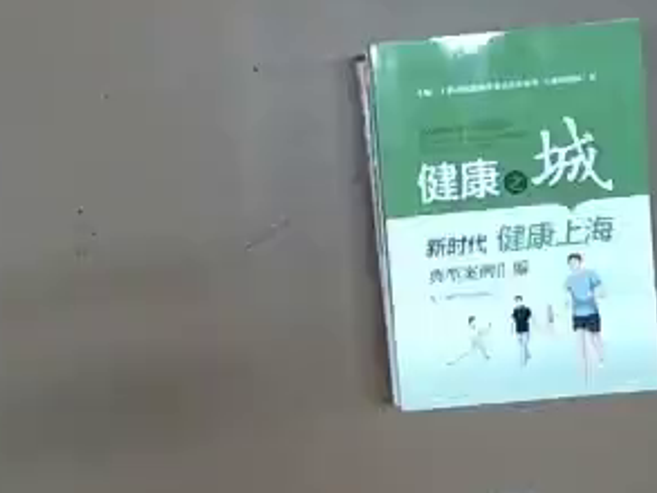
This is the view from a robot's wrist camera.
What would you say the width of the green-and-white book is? 18.0cm
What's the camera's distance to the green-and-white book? 55.8cm
